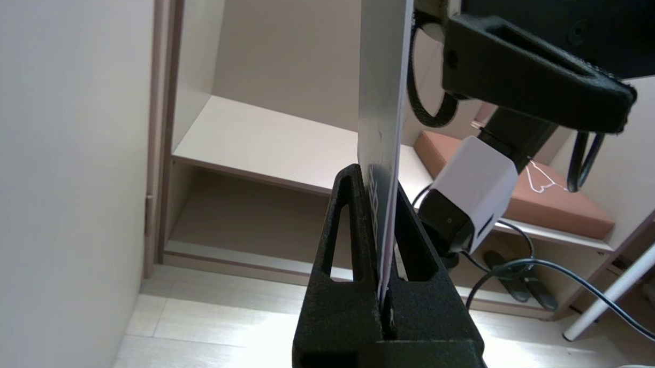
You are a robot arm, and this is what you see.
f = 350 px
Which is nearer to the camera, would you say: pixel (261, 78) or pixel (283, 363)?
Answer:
pixel (283, 363)
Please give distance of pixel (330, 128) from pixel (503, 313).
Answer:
0.98 m
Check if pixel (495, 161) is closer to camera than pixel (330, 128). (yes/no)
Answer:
yes
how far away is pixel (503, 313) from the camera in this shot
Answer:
1.32 m
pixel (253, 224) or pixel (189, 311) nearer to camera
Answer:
pixel (189, 311)
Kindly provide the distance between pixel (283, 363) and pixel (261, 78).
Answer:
0.90 m
